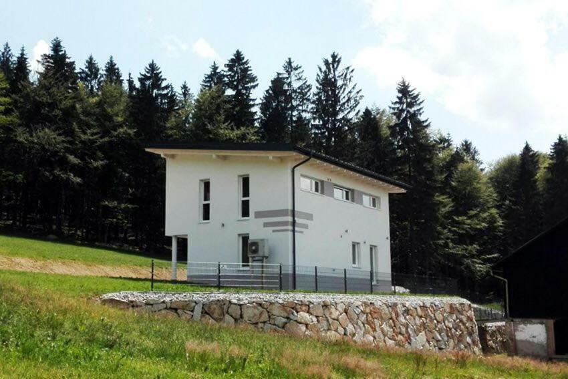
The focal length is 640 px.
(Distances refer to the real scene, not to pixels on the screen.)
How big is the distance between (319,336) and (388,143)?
40.1 meters

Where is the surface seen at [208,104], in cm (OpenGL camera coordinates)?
(-690, 779, -5862)

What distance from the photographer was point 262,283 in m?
24.2

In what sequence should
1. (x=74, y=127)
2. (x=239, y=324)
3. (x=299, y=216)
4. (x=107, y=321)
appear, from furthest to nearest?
(x=74, y=127), (x=299, y=216), (x=239, y=324), (x=107, y=321)

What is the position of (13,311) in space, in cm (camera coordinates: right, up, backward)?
(-516, -232, -1220)

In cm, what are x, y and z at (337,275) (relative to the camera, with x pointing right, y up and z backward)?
(240, -381, -2847)

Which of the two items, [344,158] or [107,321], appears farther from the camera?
[344,158]

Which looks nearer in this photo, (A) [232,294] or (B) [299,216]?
(A) [232,294]

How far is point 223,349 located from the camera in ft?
40.1

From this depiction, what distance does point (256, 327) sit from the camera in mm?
18938

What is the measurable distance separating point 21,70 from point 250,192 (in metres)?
39.9

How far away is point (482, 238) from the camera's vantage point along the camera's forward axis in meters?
60.1

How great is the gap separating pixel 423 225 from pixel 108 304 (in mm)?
37546

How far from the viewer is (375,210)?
114 feet

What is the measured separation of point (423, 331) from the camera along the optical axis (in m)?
25.6

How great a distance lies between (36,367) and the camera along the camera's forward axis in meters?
8.81

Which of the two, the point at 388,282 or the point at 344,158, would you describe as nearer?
the point at 388,282

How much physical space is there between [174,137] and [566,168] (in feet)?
126

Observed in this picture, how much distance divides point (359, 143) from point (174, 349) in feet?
162

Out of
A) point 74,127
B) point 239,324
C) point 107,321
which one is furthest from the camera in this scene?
point 74,127

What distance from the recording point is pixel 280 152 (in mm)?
26906

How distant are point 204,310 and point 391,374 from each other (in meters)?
7.38

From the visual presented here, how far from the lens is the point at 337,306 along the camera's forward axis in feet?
70.3
